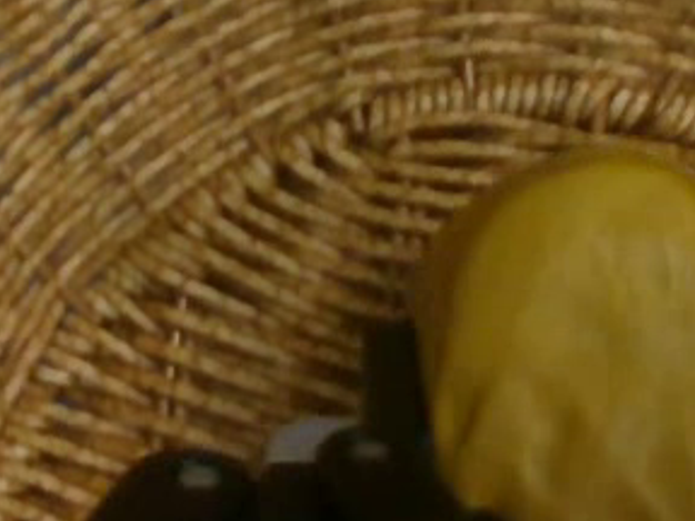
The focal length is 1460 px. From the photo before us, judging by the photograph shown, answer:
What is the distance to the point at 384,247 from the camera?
0.773 ft

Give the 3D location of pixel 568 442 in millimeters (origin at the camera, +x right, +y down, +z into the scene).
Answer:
(21, 18, 143)

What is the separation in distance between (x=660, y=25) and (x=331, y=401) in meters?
0.079

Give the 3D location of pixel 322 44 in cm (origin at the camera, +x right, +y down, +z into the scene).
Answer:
(-0.4, -3.4, 22.9)

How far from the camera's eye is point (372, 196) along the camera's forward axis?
0.776 feet

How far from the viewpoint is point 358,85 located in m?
0.232

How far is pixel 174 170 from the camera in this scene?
0.763ft

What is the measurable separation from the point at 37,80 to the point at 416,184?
6.2 cm

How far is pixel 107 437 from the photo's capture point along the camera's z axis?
235 mm

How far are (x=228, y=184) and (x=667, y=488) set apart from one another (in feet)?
0.368

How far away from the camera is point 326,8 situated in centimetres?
22.6

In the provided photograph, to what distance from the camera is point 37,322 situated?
0.764 feet

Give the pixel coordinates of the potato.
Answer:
[628,389]

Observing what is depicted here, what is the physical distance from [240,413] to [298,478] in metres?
0.094

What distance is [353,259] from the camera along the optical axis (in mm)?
236

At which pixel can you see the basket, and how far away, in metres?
(47,160), 0.224 metres
